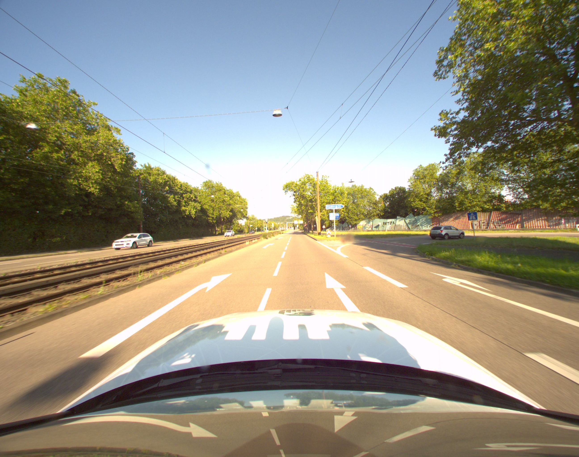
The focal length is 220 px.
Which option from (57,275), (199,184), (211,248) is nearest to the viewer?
(57,275)

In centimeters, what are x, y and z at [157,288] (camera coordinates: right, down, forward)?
(-363, 163, 579)

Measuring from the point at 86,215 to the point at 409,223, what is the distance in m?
70.0

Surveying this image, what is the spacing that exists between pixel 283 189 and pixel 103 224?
3035 centimetres

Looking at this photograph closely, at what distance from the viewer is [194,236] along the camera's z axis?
192 feet

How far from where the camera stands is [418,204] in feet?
194

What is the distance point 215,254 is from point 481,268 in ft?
41.8

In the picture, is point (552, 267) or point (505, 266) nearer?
point (552, 267)

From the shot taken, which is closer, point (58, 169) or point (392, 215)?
point (58, 169)

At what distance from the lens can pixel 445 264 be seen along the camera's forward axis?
9201mm

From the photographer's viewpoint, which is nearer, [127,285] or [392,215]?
[127,285]

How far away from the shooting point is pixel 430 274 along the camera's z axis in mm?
7155

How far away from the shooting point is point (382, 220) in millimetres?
72511

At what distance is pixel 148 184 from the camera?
44724mm

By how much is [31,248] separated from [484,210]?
75716mm

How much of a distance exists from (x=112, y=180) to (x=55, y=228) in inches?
353

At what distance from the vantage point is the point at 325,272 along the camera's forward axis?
24.7 feet

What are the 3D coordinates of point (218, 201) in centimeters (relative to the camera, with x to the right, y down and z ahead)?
(-2355, -787, 6774)

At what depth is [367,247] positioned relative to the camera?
17.6 metres

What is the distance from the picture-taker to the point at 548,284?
5.43 metres

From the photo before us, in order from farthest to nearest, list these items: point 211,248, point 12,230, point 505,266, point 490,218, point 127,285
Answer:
point 490,218 > point 12,230 > point 211,248 > point 505,266 > point 127,285

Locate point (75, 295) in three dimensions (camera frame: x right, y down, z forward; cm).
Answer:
(-544, 167, 540)

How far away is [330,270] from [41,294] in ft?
27.1
